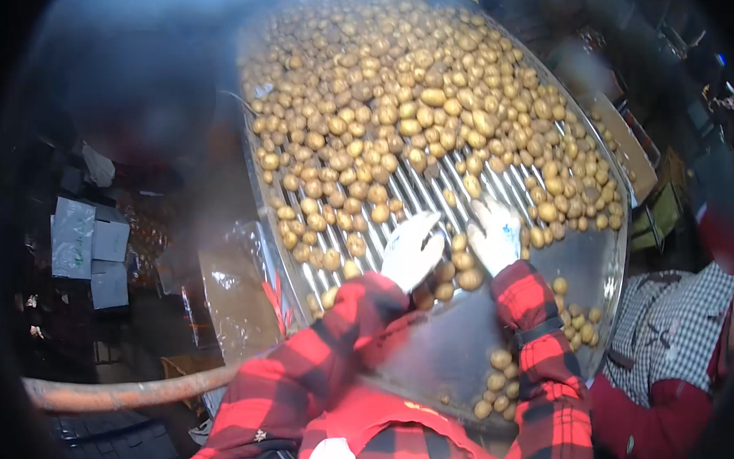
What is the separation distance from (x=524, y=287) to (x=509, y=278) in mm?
31

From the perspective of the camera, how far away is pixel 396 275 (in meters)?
0.40

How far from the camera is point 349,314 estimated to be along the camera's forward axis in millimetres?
338

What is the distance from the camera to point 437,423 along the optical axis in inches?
7.86

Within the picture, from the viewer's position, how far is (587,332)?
40.3 cm

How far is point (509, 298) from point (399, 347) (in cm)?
29.7

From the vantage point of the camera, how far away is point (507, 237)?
1.285ft

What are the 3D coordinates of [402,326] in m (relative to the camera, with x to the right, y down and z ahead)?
(0.080, 0.220, 0.541)

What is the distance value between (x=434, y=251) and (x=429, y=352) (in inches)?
11.07

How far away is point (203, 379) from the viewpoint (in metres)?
0.22

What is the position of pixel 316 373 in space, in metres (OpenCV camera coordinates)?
(-0.069, 0.190, 0.290)

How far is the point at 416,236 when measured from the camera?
0.40 metres

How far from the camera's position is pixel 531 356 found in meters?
0.27

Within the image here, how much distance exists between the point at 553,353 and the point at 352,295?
0.30 metres

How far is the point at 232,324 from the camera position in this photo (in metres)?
0.64

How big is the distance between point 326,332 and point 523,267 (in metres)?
0.32

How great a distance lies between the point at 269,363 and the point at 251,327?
19.12 inches

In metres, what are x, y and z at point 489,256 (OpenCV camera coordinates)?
(0.209, 0.046, 0.396)
